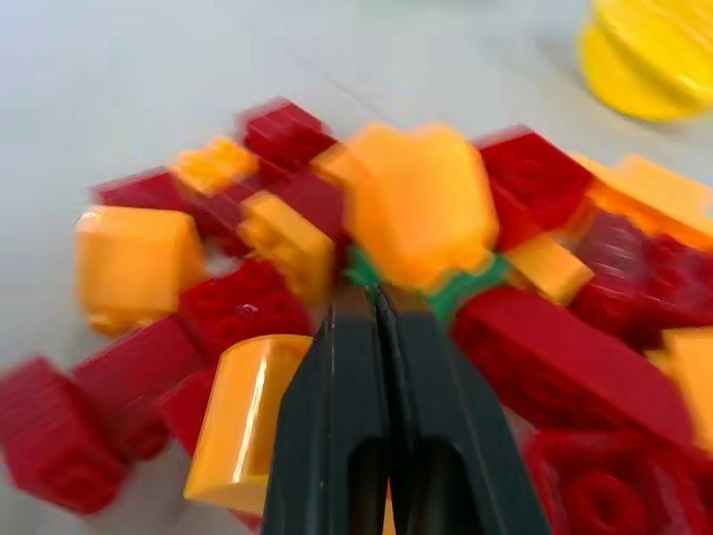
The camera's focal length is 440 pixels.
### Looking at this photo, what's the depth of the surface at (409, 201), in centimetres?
12.3 centimetres.

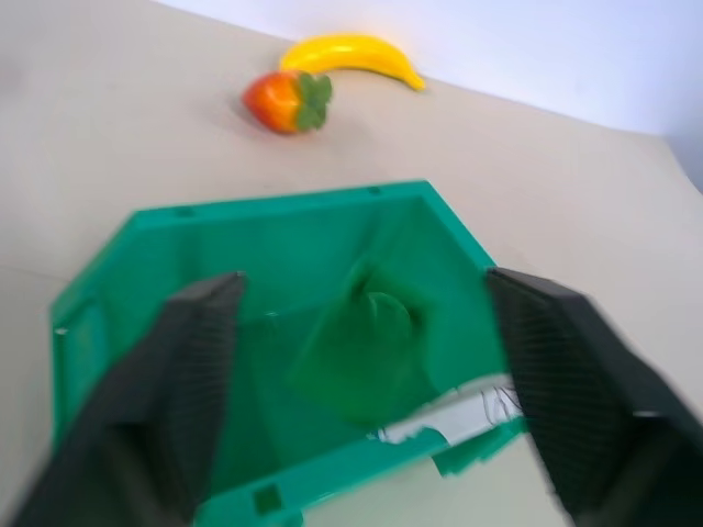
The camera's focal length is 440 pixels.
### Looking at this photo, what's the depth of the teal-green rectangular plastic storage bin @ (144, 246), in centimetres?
17.7 centimetres.

